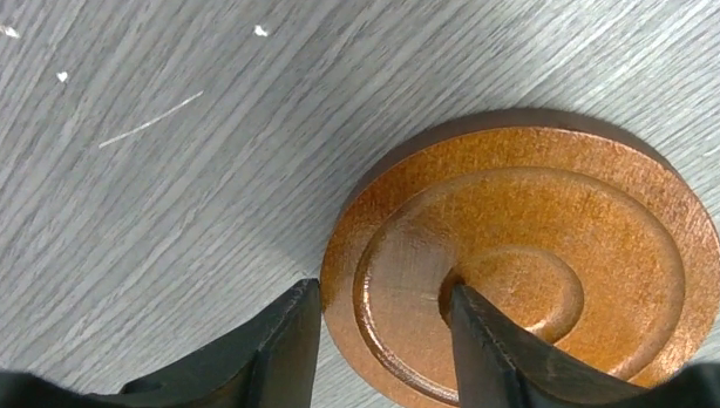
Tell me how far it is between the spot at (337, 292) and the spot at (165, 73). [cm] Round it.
Roughly 7 cm.
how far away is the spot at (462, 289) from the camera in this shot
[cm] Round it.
13 cm, roughly.
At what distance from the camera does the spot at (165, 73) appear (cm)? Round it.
It's roughly 13 cm from the lens.
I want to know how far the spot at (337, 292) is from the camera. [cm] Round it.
15 cm from the camera.
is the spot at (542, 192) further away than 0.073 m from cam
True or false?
True.
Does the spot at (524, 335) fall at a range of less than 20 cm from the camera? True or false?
True.
